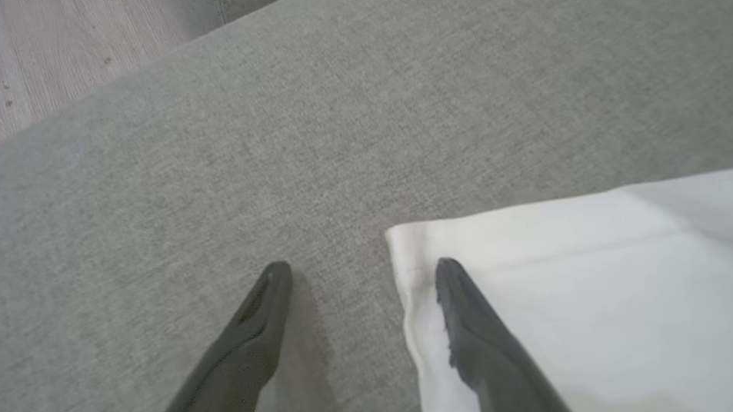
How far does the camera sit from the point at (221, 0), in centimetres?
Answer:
29.4 cm
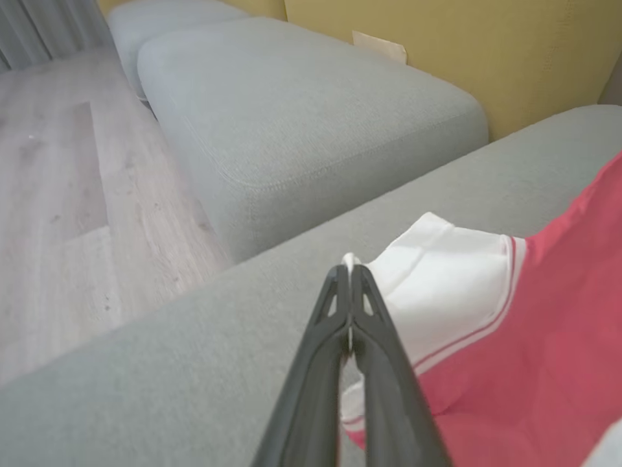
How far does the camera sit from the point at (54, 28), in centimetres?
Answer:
266.2 cm
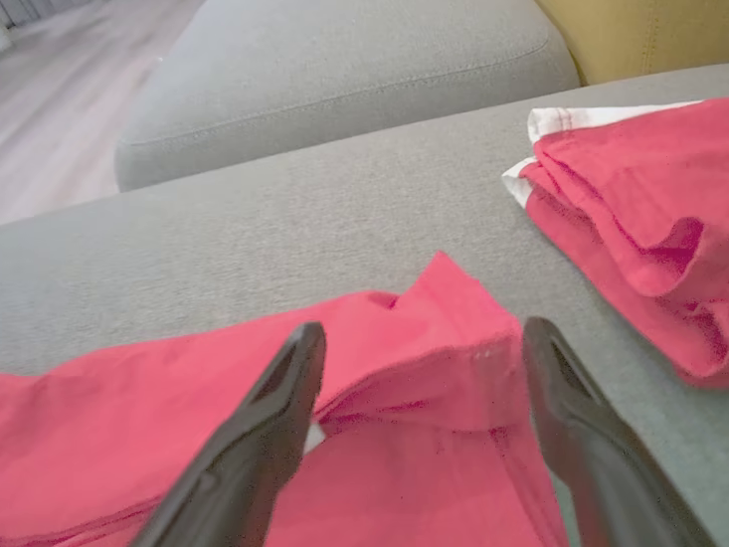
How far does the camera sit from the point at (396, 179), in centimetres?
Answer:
30.4 cm
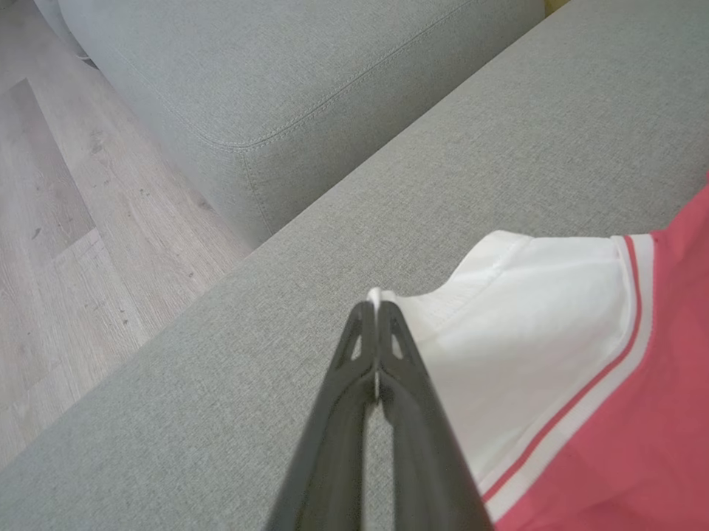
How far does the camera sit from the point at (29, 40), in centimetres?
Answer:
182.8 cm
